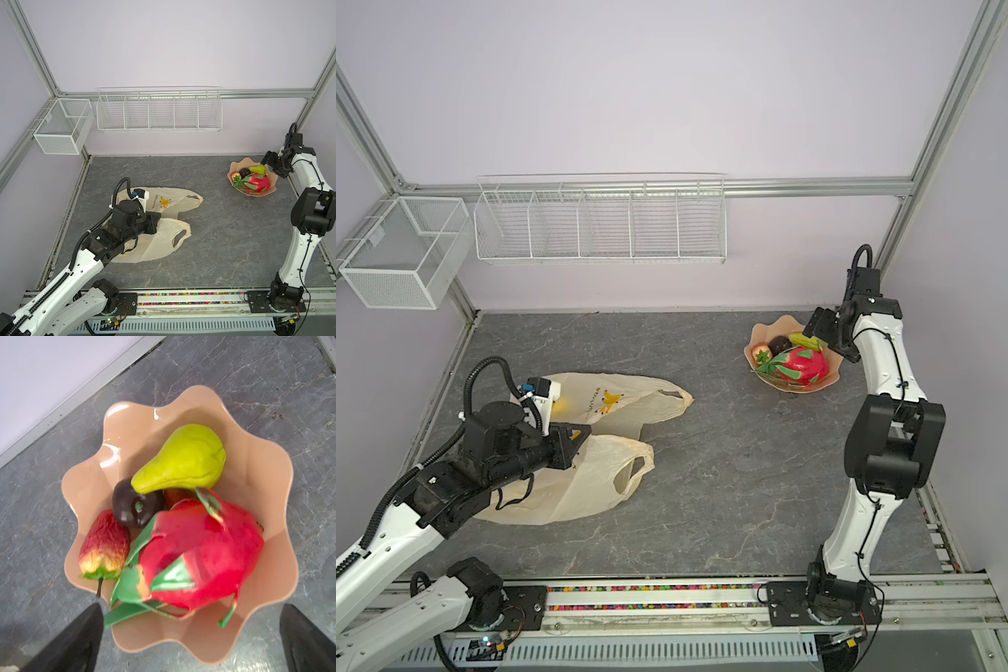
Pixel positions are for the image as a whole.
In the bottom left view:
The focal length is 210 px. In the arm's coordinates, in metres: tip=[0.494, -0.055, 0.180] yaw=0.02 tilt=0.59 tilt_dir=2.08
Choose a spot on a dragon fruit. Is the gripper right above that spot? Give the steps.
Dragon fruit: pixel (198, 553)
Where the gripper would land: (213, 573)
Gap right in the image ≈ -0.011 m
Gap up in the image ≈ 0.014 m
Image right, in the arm's axes = (cos(yaw), sin(yaw)) = (cos(0.02), sin(0.02)) = (1.000, 0.020)
Image up, in the arm's axes = (-sin(yaw), cos(yaw)) = (-0.020, 1.000)
Move = gap right × image right + gap up × image up = -0.011 × (1.000, 0.020) + 0.014 × (-0.020, 1.000) = (-0.011, 0.014) m
Target = tip + move = (0.494, -0.055) + (-0.011, 0.014) = (0.483, -0.041) m
Length of the move = √((-0.011)² + 0.014²) = 0.018 m
Lined up (within 0.02 m)? 0.018 < 0.02, so yes
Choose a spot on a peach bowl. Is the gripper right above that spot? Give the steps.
Peach bowl: pixel (270, 498)
Where the gripper would land: (213, 573)
Gap right in the image ≈ 0.044 m
Gap up in the image ≈ 0.053 m
Image right, in the arm's axes = (cos(yaw), sin(yaw)) = (cos(0.02), sin(0.02)) = (1.000, 0.020)
Image up, in the arm's axes = (-sin(yaw), cos(yaw)) = (-0.020, 1.000)
Move = gap right × image right + gap up × image up = 0.044 × (1.000, 0.020) + 0.053 × (-0.020, 1.000) = (0.043, 0.054) m
Target = tip + move = (0.494, -0.055) + (0.043, 0.054) = (0.537, -0.001) m
Length of the move = √(0.043² + 0.054²) = 0.069 m
Lined up (within 0.02 m)? 0.069 ≥ 0.02, so no
